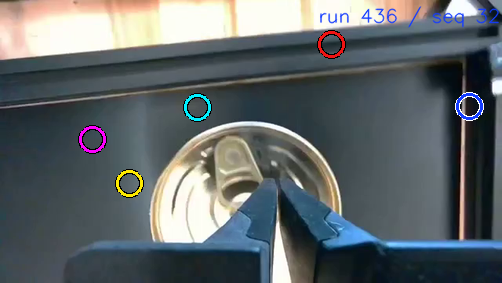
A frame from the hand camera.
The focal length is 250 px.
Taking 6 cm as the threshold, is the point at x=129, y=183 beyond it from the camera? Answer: Yes.
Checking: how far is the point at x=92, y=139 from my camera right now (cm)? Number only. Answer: 14.7
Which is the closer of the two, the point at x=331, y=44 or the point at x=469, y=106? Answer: point at x=331, y=44
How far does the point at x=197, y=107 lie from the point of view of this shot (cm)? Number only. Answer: 14.8
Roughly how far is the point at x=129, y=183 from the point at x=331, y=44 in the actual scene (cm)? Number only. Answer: 13.9
